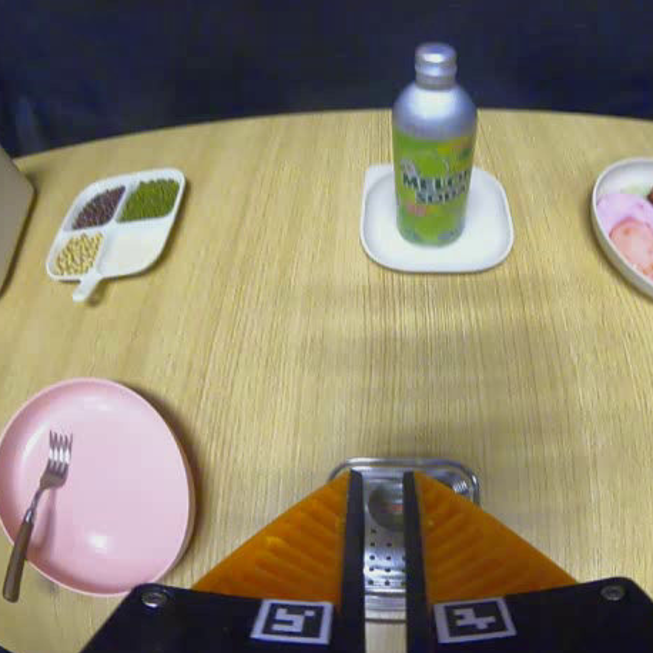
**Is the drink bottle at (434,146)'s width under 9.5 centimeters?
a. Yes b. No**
a.

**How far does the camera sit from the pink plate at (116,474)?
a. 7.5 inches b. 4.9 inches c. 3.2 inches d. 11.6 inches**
d.

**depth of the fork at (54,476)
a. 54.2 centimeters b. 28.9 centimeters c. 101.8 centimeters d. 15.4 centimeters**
b.

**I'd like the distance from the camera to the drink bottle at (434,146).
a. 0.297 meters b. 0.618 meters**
a.

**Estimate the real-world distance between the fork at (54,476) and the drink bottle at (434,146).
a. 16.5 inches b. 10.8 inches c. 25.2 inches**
a.

